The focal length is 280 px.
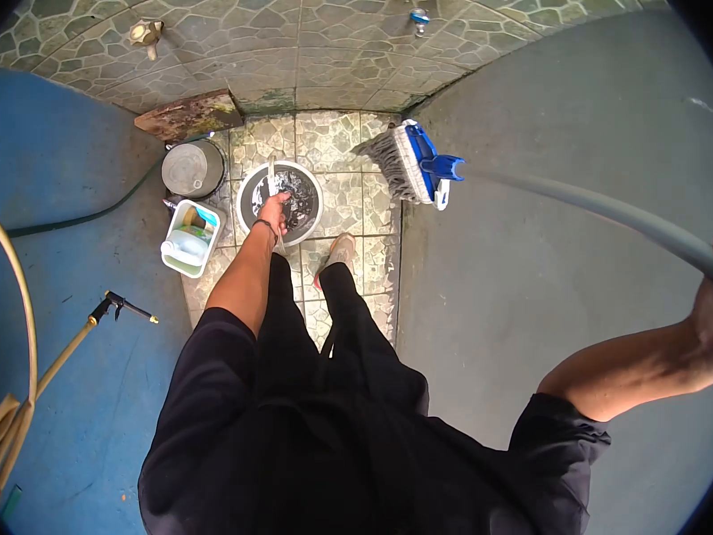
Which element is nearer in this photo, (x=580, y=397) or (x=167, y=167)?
(x=580, y=397)

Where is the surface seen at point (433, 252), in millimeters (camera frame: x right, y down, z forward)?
(299, -59, 1043)

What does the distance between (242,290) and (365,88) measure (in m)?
0.849

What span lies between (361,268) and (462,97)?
91.0 cm

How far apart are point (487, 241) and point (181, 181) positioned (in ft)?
3.555

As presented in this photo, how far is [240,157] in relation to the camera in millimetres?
1088

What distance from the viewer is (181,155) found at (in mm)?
845

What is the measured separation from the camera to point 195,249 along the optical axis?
3.011 feet

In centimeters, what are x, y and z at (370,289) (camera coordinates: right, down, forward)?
(7.1, 11.1, 141.7)

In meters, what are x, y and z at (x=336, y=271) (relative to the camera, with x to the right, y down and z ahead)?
(-0.080, 0.016, 1.131)

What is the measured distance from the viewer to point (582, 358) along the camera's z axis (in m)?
0.223

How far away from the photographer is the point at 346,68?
0.653 m

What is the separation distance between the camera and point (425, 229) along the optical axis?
3.566ft

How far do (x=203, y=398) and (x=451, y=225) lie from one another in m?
0.874

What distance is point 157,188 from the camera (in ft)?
2.924

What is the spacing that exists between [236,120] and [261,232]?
796mm

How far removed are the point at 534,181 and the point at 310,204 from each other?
672 millimetres

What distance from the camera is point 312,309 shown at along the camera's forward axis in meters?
1.362

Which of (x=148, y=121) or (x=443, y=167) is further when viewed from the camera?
(x=148, y=121)

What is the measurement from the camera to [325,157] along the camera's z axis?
1.175 m

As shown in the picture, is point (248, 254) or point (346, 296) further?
point (346, 296)

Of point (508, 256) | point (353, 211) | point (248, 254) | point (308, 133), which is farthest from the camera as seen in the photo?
point (353, 211)

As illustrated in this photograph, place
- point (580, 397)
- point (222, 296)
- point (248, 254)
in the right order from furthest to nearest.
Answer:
point (248, 254)
point (222, 296)
point (580, 397)
